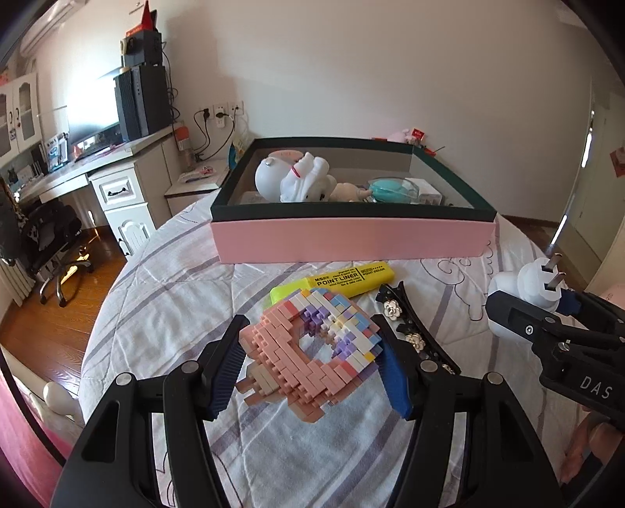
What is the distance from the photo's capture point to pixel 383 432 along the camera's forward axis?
0.346ft

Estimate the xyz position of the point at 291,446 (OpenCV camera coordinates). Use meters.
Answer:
(-0.008, 0.104, 0.101)

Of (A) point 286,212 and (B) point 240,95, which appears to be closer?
(A) point 286,212

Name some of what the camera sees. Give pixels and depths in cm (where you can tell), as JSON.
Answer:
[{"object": "black flowered hair clip", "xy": [410, 328], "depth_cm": 15.5}, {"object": "office chair", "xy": [55, 242]}, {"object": "pink box", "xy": [352, 240], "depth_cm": 20.7}, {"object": "yellow highlighter", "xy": [344, 279], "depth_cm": 18.6}]

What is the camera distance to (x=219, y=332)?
0.522 feet

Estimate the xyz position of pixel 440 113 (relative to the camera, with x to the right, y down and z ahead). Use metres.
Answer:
(0.845, -0.910, 1.149)

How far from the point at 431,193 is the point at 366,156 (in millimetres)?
147

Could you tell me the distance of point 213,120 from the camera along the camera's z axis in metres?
1.121

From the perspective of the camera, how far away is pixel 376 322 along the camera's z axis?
0.335 feet

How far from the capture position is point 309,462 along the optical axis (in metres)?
0.094

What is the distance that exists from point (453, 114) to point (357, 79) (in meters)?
0.689

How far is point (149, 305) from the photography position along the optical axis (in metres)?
0.170

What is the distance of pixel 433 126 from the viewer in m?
1.214

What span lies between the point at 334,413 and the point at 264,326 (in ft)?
0.240

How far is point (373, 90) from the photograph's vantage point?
1.082 meters

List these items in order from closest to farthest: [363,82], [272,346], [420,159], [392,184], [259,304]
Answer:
[272,346] → [259,304] → [392,184] → [420,159] → [363,82]

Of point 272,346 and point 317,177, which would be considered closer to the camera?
point 272,346

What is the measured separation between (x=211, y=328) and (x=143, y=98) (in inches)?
46.18
